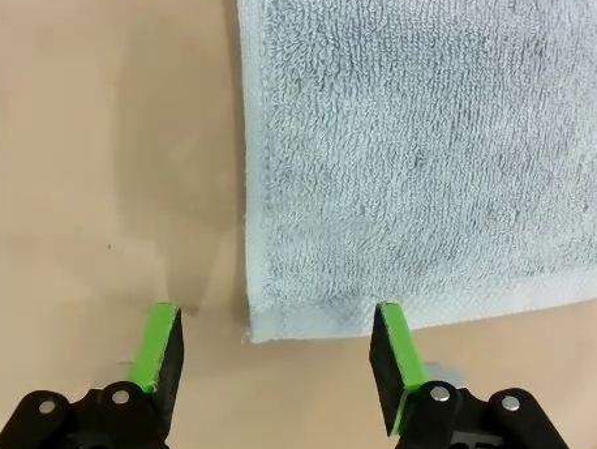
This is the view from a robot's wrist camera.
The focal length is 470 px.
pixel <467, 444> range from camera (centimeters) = 9
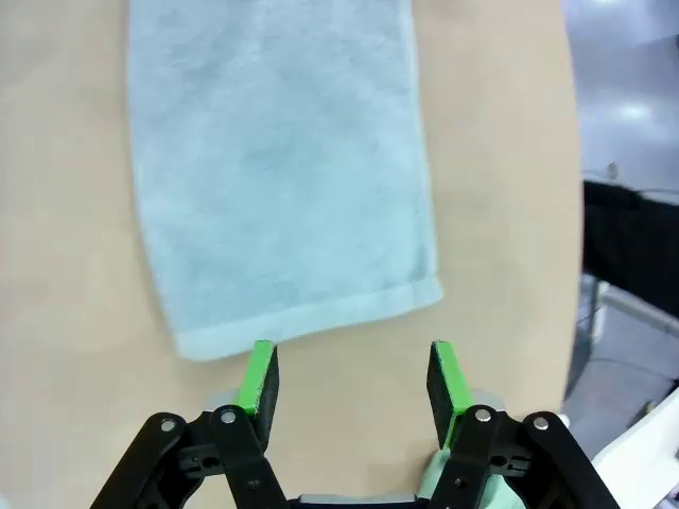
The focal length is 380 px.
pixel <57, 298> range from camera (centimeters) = 20
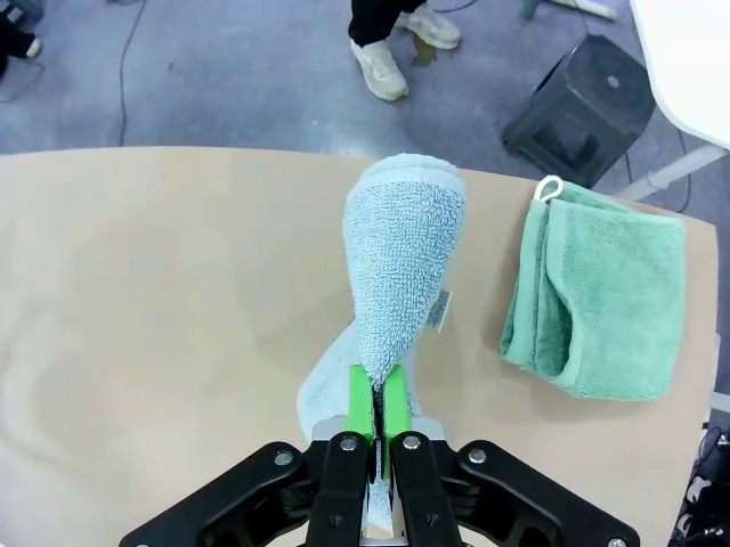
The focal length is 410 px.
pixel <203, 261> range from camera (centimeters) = 37
